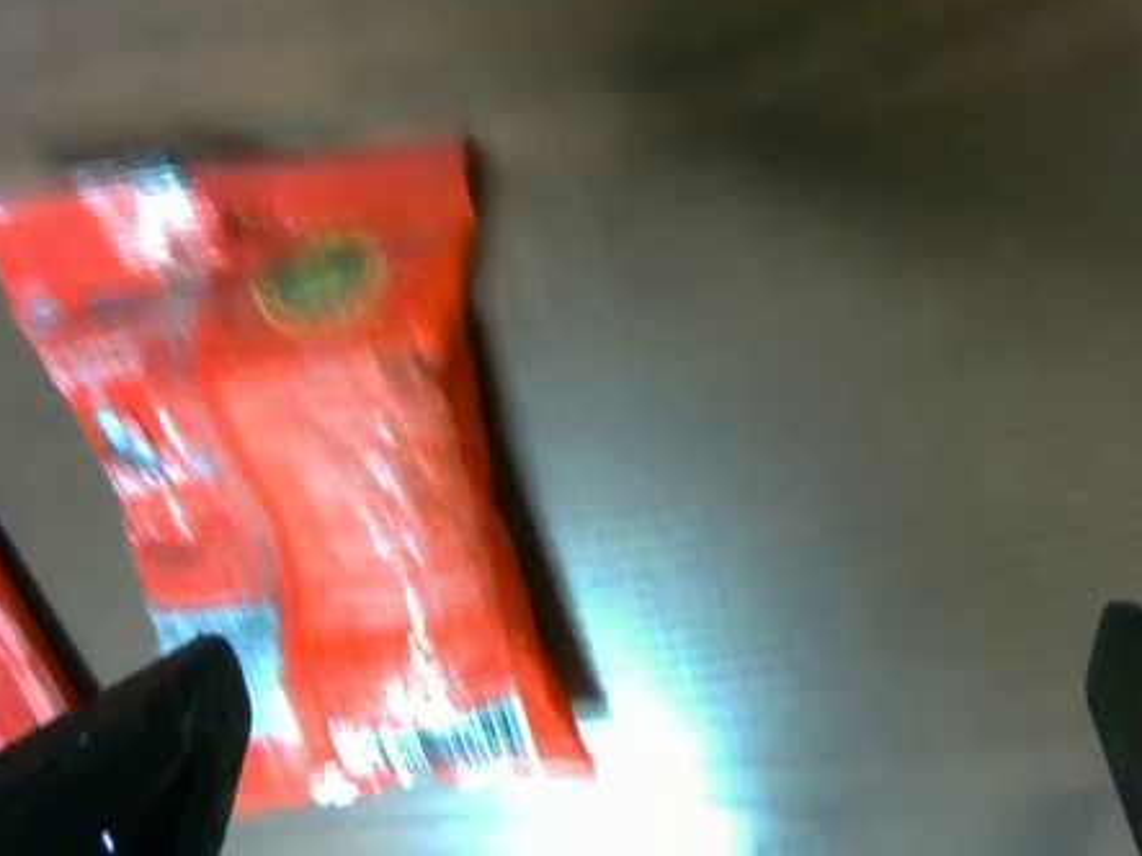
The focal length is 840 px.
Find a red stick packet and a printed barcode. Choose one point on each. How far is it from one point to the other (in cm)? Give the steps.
Red stick packet: pixel (238, 292), depth ≈ 18.7 cm
Printed barcode: pixel (485, 741), depth ≈ 19.5 cm
Offset in the image plane ≈ 11.7 cm
Depth offset = 19.5 - 18.7 = 0.8 cm
Total distance = sqrt(offset in the image plane^2 + depth offset^2) = sqrt(11.7^2 + 0.8^2) = 11.7 cm
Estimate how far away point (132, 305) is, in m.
0.190
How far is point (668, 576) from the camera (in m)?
0.216
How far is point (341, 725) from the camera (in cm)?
19.1
